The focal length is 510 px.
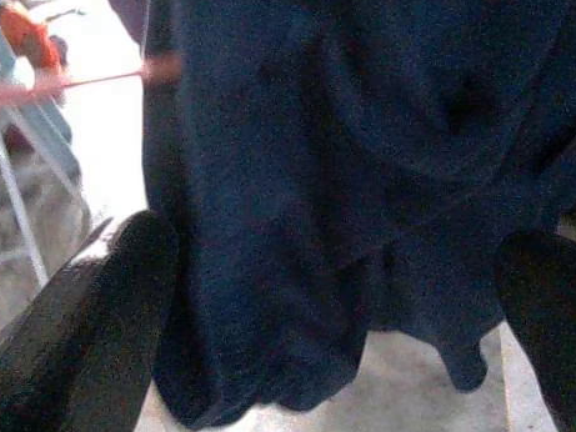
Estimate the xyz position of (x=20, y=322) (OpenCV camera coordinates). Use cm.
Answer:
(-3.5, 1.4, 6.8)

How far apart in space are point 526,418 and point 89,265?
93.7 cm

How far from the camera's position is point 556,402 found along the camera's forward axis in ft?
0.263

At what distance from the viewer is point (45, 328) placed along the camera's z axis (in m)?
0.065

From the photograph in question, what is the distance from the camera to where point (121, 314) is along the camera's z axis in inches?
2.87

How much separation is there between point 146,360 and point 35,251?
43.11 inches

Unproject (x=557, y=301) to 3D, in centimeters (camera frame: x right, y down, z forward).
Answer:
(4.3, 1.4, 8.0)

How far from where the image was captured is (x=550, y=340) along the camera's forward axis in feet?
0.270

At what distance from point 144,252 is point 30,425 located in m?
0.033

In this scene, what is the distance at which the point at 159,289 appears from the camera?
88 millimetres

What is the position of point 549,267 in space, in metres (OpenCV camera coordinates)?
(0.043, 0.009, 0.083)

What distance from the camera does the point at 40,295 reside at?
0.074 meters

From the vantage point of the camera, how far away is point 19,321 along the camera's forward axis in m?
0.069

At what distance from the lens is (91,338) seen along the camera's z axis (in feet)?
0.212

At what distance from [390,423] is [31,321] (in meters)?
0.886

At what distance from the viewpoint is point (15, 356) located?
6.2 cm

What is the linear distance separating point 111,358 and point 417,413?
0.893 metres
